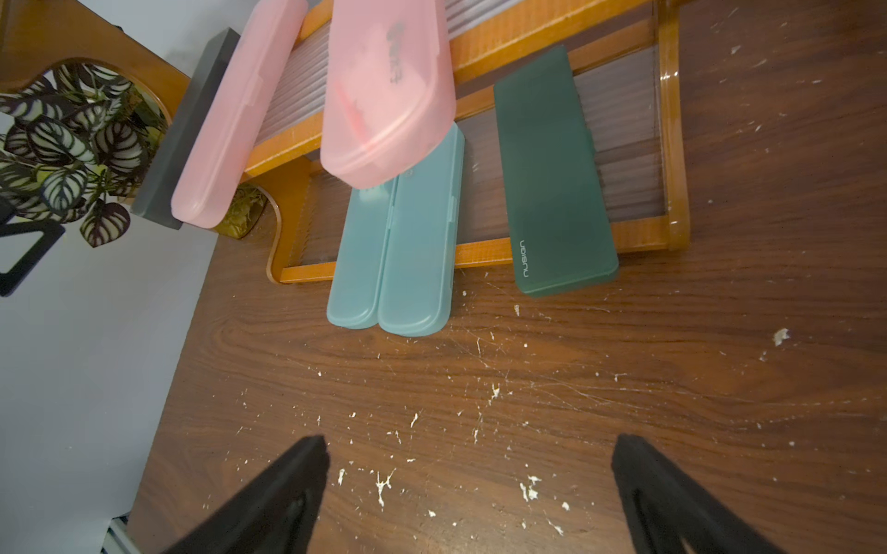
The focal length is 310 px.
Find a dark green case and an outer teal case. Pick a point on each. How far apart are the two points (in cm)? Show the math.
Dark green case: at (559, 224), depth: about 22.3 cm
Outer teal case: at (420, 258), depth: about 29.3 cm
Offset across the image: about 10.9 cm
Depth offset = 29.3 - 22.3 = 7.0 cm
Distance = sqrt(offset across the image^2 + depth offset^2) = sqrt(10.9^2 + 7.0^2) = 13.0 cm
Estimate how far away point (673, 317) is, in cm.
21.0
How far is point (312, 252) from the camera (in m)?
0.452
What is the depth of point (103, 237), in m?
0.422
